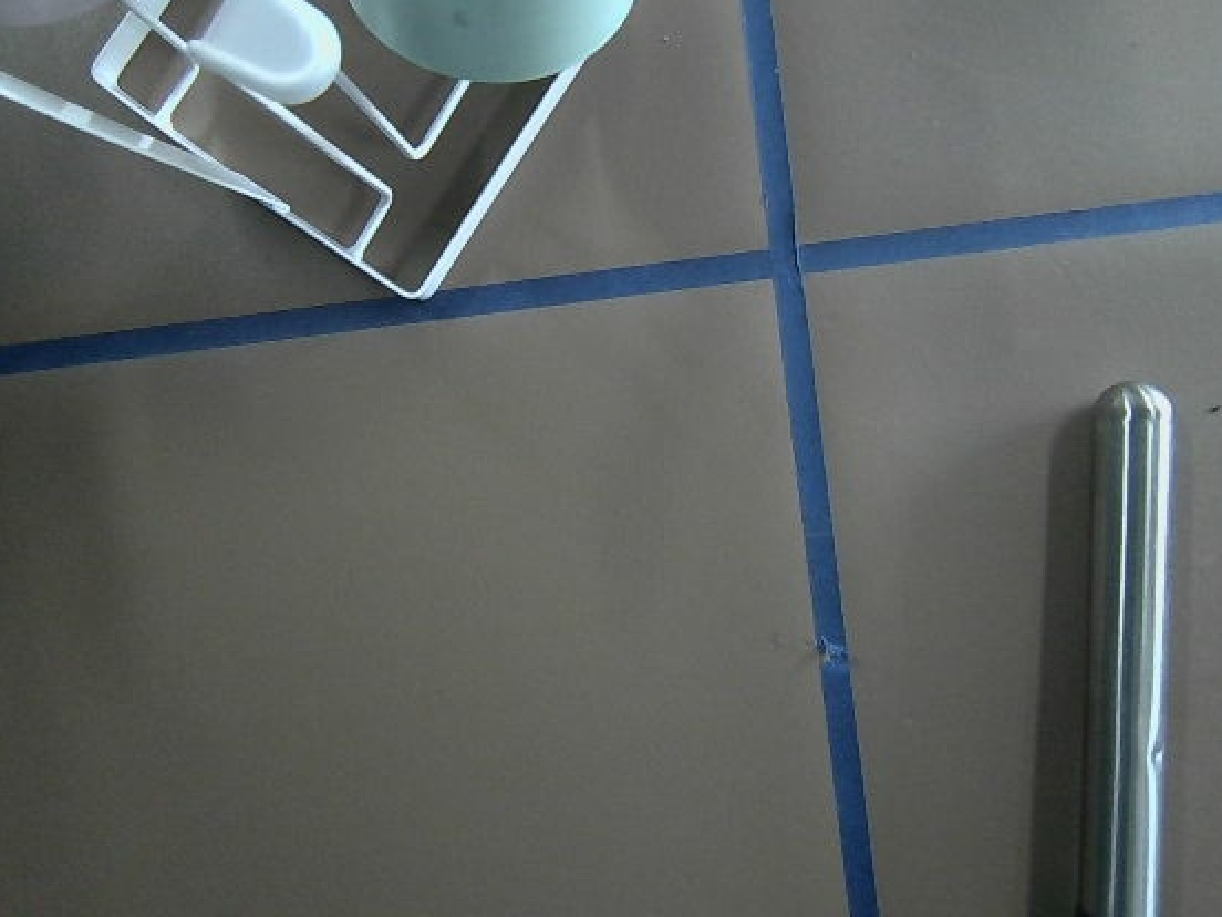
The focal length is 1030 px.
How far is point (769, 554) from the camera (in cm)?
34.8
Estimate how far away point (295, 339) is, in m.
0.348
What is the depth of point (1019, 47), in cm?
34.1
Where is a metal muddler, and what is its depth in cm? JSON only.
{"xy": [1121, 871], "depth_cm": 33.5}
